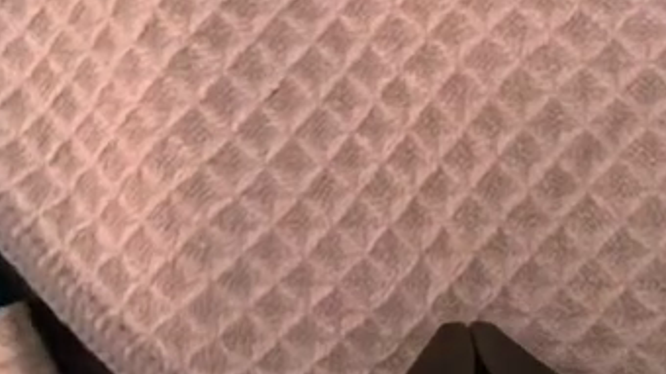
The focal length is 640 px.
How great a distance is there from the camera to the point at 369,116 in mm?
110

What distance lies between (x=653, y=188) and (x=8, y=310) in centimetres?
11.5

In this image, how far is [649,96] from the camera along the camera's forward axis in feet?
0.327

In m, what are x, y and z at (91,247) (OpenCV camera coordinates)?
(-0.042, 0.011, 0.117)

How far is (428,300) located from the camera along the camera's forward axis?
0.344 feet

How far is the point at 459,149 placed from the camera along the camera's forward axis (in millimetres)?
106

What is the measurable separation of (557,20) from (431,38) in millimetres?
21

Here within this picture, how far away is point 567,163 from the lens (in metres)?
0.101

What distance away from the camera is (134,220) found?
0.115 meters

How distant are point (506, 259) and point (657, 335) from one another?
0.027 m

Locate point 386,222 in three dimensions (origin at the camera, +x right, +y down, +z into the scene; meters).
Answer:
(0.009, 0.006, 0.107)

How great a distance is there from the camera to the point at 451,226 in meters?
0.105

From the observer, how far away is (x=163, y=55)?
0.116 m

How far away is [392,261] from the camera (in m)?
0.107

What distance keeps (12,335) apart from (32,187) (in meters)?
0.027

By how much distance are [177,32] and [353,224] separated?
0.045 m

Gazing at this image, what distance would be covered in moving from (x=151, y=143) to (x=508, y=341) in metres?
0.069

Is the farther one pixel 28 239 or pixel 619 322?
pixel 28 239

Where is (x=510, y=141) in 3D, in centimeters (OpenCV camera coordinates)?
(3.0, -0.7, 10.4)
